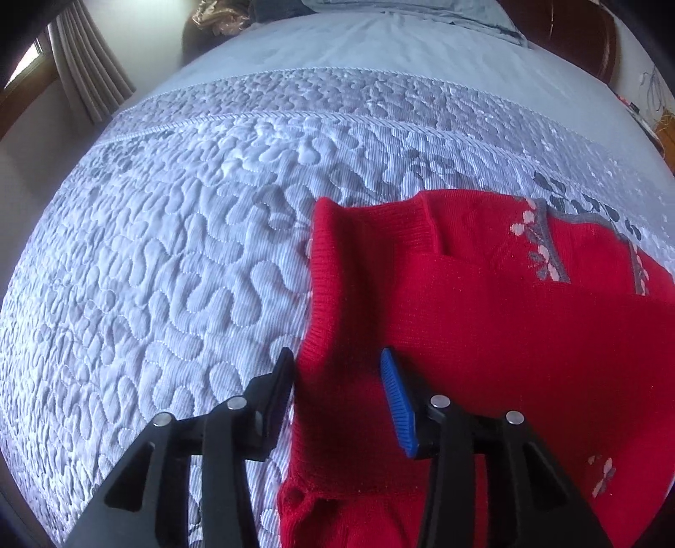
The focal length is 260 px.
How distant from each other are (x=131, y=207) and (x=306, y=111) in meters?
0.206

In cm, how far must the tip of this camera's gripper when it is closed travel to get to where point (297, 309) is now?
3.3

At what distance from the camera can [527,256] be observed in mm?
146

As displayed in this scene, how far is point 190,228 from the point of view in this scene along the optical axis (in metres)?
0.168

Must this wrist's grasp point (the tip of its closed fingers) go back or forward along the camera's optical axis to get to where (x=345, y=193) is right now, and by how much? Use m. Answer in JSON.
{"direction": "forward", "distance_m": 0.047}

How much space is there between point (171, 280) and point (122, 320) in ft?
0.175

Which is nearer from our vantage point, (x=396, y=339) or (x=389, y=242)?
(x=396, y=339)

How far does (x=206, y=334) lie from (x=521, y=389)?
0.599 feet

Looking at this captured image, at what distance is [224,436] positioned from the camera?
0.060 m

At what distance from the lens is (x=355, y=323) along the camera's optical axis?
122mm

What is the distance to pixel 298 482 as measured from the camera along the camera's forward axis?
0.292ft

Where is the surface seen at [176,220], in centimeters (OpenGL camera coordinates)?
(-12.7, 5.3, -17.2)

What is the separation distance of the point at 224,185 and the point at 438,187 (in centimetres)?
17.0

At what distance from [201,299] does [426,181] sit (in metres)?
0.183

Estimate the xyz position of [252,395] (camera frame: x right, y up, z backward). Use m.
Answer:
(-0.029, -0.038, -0.081)

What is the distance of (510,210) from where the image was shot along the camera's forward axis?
0.524 ft

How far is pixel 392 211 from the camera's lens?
160 mm

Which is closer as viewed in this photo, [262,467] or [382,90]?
[262,467]

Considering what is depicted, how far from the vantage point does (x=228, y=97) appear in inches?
10.45

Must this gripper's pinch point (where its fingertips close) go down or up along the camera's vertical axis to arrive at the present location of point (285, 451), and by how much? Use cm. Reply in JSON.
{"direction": "down", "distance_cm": 4.6}

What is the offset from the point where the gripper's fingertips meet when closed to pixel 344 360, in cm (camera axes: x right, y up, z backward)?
(0.4, 0.1, 1.5)

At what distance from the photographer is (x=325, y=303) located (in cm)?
12.3

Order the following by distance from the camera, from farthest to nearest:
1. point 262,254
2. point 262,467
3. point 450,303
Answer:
point 262,254
point 450,303
point 262,467

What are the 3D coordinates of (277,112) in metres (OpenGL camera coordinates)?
(-0.064, 0.190, -0.230)

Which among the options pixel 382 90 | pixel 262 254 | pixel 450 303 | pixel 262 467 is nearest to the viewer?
pixel 262 467

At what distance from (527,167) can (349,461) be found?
0.287 meters
